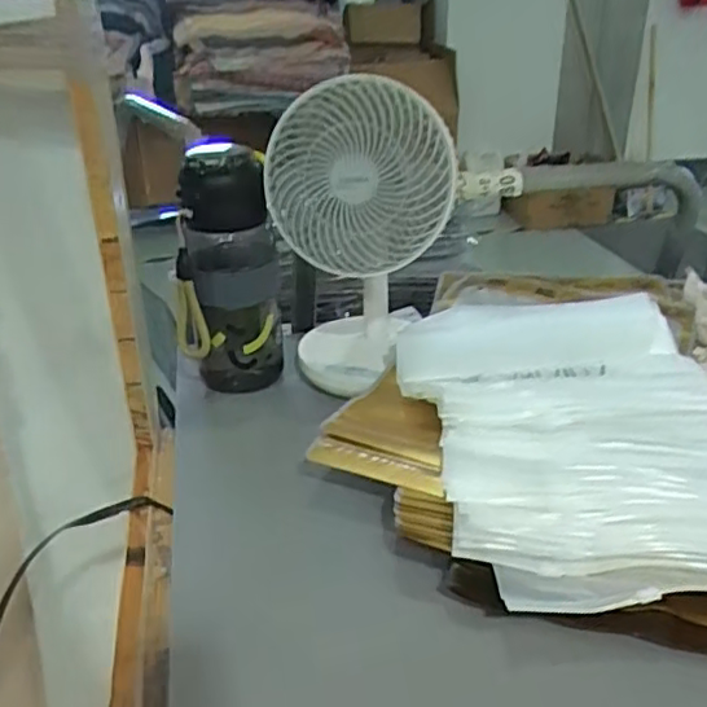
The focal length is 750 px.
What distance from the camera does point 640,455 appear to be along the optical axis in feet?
1.663

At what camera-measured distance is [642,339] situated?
0.663 metres

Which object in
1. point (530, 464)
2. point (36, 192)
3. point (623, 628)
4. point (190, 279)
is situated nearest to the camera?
point (623, 628)

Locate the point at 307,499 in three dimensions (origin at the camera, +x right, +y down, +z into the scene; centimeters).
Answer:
(-3.5, 11.2, 57.9)

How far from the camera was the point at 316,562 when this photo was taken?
1.760ft

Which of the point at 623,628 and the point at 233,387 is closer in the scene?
the point at 623,628

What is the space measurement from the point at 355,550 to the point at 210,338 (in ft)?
0.805

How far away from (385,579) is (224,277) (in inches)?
11.78

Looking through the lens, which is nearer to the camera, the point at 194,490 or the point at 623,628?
the point at 623,628

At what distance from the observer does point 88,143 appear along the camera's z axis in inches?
21.84

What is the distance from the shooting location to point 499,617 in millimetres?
462

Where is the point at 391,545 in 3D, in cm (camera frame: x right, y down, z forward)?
(2.7, 13.4, 52.2)

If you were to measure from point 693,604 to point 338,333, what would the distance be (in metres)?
0.421

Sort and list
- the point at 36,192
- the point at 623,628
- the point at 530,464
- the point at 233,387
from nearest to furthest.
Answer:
the point at 623,628, the point at 530,464, the point at 36,192, the point at 233,387

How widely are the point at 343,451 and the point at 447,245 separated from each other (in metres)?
0.636

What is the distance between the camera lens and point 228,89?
261.7 cm

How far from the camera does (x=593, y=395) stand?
0.569 meters

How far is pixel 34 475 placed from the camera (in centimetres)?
68.8

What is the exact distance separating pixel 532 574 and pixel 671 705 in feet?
0.323

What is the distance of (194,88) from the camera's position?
2712 mm

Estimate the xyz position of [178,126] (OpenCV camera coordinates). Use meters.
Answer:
(-0.247, -0.320, 1.057)

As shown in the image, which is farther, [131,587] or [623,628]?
[131,587]

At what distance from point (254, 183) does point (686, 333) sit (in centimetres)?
43.1
